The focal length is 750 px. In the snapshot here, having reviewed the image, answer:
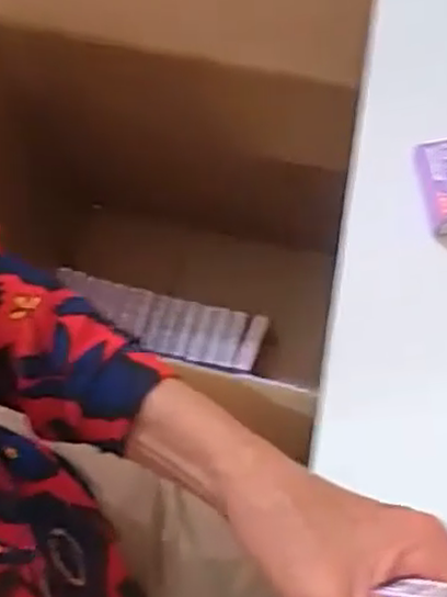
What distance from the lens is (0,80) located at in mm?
882

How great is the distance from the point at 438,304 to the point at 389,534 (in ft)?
1.761

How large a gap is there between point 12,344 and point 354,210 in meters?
0.556

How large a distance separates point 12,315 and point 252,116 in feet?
1.781

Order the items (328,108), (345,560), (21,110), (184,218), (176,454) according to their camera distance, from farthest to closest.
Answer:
(184,218) > (21,110) > (328,108) > (176,454) > (345,560)

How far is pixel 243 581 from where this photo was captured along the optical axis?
59.0 centimetres

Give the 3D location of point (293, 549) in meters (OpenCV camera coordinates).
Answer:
(0.028, 0.099, 0.300)

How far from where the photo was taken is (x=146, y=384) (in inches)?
14.35

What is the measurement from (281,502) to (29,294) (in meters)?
0.161

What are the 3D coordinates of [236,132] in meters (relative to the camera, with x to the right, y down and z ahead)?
(0.016, -0.197, 0.884)

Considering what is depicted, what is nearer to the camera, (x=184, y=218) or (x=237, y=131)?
(x=237, y=131)

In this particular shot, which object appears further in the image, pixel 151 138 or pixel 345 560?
pixel 151 138

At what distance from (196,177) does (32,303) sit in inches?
28.30

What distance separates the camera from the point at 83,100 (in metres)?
0.886

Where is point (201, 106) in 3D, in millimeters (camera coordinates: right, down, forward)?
(-25, -220, 857)

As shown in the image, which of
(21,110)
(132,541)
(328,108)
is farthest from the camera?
(21,110)

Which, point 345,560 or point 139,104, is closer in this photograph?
point 345,560

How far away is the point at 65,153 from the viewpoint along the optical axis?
1015 millimetres

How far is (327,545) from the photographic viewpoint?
29.6cm

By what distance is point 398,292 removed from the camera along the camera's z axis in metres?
0.852

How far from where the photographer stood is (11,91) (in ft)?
2.930

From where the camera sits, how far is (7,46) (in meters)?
0.837

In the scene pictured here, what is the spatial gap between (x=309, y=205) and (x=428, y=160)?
539 mm
